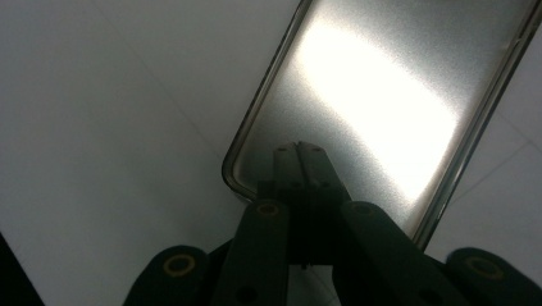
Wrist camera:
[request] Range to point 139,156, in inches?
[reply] Its depth is about 5 in.
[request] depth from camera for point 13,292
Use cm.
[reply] Close to 13 cm.
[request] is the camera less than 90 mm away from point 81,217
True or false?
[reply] False
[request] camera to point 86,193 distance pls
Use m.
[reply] I'd estimate 0.13 m.
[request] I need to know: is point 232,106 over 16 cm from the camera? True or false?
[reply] False
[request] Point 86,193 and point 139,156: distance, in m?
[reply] It comes to 0.03 m.
